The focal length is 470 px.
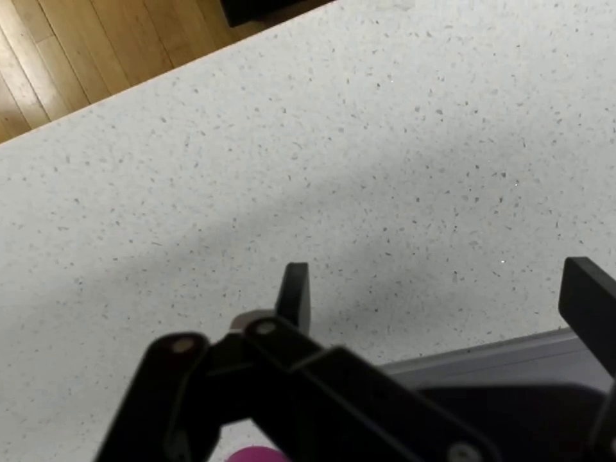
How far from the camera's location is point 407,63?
0.821 feet

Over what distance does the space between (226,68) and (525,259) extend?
8.13 inches

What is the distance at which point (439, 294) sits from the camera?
0.943 feet

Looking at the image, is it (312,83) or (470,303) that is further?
(470,303)

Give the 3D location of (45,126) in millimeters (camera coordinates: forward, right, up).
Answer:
(294, -156, 62)

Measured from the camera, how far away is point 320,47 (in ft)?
0.837

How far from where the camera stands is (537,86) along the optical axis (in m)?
0.243

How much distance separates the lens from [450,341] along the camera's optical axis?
0.295 metres

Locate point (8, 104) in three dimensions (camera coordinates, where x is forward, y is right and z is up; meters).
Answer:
(1.235, -0.745, 0.315)

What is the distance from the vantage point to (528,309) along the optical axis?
28.1cm

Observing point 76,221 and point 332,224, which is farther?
point 76,221

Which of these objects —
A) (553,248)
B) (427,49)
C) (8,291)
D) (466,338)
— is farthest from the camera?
(8,291)

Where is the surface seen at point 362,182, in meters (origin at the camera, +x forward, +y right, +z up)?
(0.274, 0.032, 0.029)

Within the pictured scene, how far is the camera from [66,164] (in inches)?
11.77

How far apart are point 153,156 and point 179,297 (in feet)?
0.304

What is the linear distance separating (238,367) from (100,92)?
1.232 m

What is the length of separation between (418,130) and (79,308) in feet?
0.823

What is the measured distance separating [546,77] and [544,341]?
15.3 cm

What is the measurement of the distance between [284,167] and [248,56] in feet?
0.212

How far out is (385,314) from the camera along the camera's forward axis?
29.7 centimetres

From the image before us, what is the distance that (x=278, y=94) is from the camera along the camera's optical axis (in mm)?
266

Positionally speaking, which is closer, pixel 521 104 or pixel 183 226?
pixel 521 104

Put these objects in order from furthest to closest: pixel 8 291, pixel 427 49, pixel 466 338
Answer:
pixel 8 291 > pixel 466 338 > pixel 427 49
